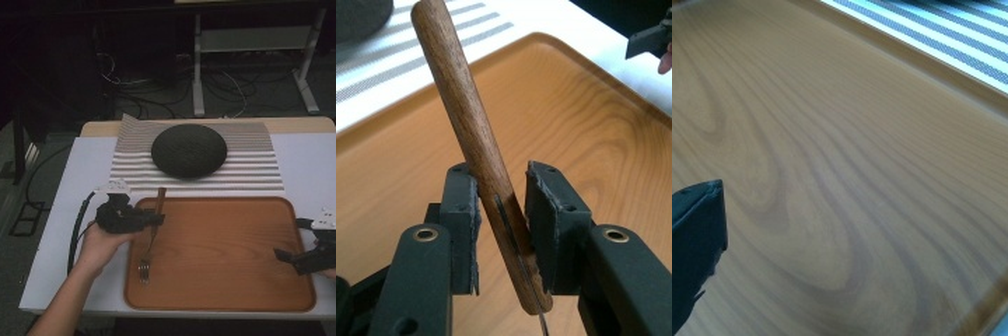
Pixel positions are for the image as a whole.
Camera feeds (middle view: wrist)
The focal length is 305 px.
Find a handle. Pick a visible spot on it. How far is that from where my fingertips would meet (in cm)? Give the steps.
Where the fingertips would meet: pixel (500, 188), depth: about 11.4 cm
Handle: pixel (472, 132), depth: about 8.9 cm
Forward = object depth - fingertip depth = 8.9 - 11.4 = -2.5 cm
Right of the fingertips: about -1.0 cm
Down from the fingertips: about -1.8 cm
Distance = sqrt(forward^2 + right^2 + down^2) = sqrt((-2.5)^2 + (-1.0)^2 + (-1.8)^2) = 3.2 cm
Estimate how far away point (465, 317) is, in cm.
14.5
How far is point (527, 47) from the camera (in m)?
0.34
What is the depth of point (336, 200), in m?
0.16
